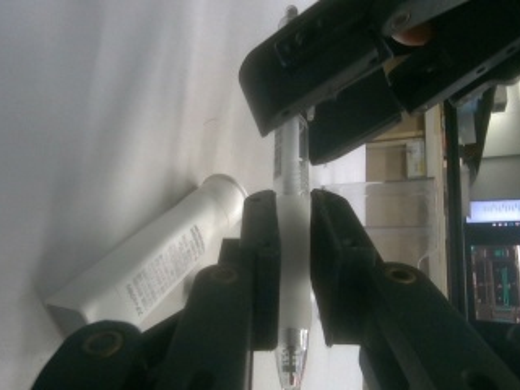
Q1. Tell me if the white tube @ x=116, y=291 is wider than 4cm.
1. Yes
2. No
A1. 2.

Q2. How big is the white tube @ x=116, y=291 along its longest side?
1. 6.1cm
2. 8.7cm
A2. 2.

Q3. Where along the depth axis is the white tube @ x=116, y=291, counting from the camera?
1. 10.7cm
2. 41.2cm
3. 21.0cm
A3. 1.

